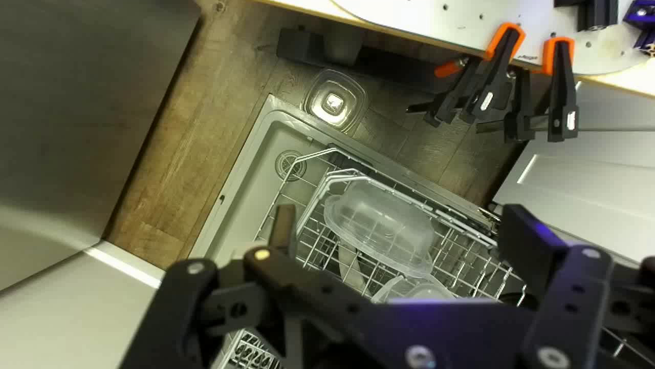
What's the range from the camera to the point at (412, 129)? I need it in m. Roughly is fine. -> Approximately 1.18 meters.
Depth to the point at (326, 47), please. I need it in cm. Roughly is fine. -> Approximately 101 centimeters.
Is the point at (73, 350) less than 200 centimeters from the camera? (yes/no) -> Yes.
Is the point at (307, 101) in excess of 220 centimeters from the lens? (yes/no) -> No.
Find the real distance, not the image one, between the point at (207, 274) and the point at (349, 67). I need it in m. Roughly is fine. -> Approximately 1.06 meters.
